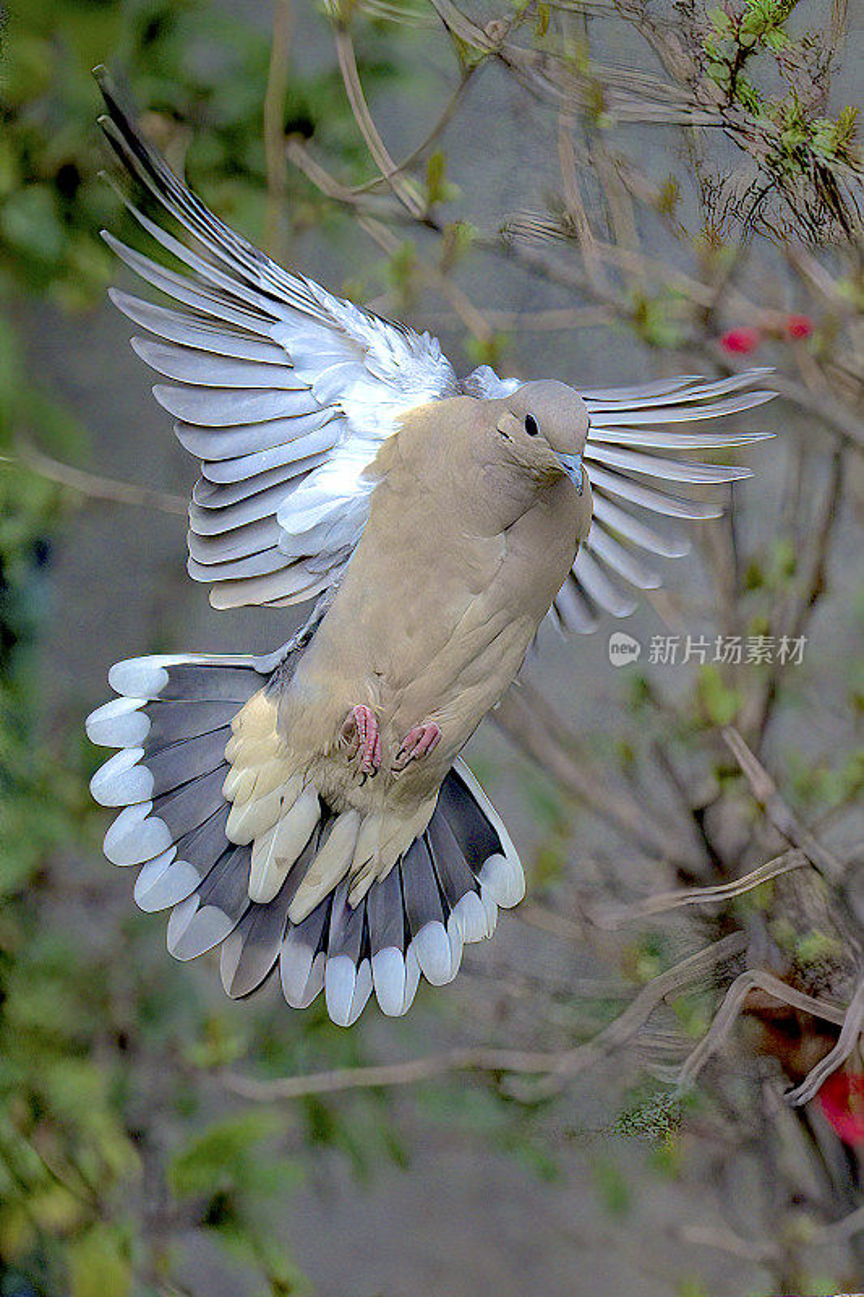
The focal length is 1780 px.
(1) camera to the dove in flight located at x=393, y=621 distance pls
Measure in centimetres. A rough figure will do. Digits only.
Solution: 66
